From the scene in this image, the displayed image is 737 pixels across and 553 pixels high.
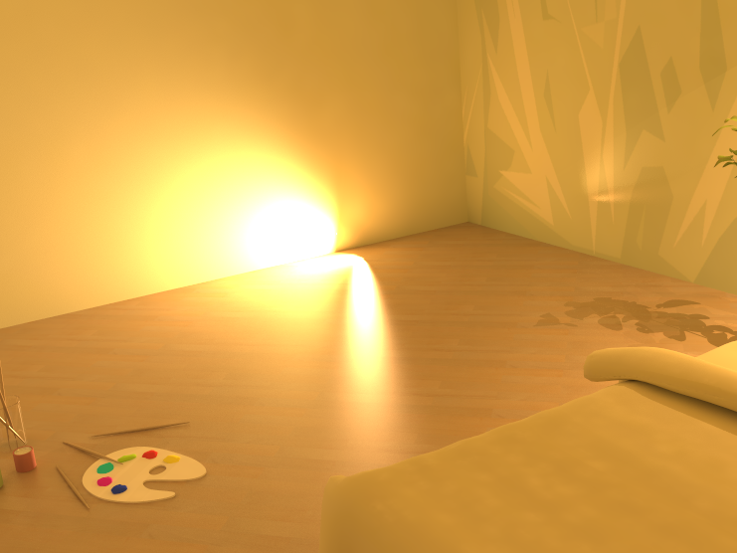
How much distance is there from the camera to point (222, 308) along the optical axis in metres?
4.00

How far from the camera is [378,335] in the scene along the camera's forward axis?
3517 millimetres

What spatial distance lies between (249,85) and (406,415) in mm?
2159

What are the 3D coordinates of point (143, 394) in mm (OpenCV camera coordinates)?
(-806, 422, 3141)

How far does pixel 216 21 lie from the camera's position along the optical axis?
417 cm

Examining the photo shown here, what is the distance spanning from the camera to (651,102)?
12.5 feet

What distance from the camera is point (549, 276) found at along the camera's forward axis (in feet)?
13.4

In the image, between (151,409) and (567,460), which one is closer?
(567,460)

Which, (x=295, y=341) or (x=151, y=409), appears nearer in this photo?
(x=151, y=409)

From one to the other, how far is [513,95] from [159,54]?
5.91ft

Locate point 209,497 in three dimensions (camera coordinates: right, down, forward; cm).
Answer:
(-44, 61, 243)

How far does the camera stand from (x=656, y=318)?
3.46 metres

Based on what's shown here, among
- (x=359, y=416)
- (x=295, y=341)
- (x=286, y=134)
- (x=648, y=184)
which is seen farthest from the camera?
(x=286, y=134)

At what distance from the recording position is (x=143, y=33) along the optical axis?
4.01 metres

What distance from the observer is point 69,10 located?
12.5 feet

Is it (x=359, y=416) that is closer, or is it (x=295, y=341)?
(x=359, y=416)

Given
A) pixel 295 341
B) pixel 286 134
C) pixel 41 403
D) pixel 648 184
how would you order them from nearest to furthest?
1. pixel 41 403
2. pixel 295 341
3. pixel 648 184
4. pixel 286 134

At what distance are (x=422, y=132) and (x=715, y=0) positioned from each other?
1.81 m

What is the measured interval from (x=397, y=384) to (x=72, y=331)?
5.32 ft

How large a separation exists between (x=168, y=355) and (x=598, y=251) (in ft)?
6.91

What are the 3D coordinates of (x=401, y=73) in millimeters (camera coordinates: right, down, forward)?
(176, -1094, 4735)

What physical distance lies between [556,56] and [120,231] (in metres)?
2.24

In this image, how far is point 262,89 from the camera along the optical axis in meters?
4.36
